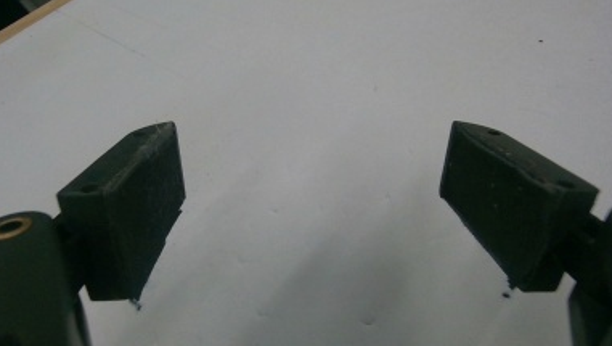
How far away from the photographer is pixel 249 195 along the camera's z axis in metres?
0.152

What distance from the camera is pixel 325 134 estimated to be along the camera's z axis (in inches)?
6.39

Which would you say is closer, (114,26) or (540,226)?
(540,226)

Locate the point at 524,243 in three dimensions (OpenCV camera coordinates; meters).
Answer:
(0.047, 0.015, 0.077)

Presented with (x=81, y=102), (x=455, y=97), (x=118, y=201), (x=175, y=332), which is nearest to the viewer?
(x=118, y=201)

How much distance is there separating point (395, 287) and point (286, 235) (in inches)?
1.74

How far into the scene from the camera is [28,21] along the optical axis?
362mm

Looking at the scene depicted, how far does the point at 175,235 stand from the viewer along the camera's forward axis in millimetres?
147

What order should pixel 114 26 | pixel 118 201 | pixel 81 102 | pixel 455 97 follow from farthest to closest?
pixel 114 26 → pixel 81 102 → pixel 455 97 → pixel 118 201

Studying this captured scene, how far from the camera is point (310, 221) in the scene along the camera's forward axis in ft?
0.454

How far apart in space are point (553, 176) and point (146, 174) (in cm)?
8.8

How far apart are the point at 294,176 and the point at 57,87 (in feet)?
0.656

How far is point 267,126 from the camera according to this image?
0.173m

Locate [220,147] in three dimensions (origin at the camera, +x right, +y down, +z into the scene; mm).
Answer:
(-42, -13, 172)

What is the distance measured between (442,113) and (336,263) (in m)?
0.082

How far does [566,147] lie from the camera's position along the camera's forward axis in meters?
0.135

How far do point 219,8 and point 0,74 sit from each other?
18.5 centimetres

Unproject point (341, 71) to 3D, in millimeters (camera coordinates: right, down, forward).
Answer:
(19, -54, 185)

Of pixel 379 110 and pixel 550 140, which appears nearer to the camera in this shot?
pixel 550 140

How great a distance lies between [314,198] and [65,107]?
0.187 meters

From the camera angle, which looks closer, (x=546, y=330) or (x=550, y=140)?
(x=546, y=330)

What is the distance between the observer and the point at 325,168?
0.152m

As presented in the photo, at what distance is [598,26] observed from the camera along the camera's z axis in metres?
0.166
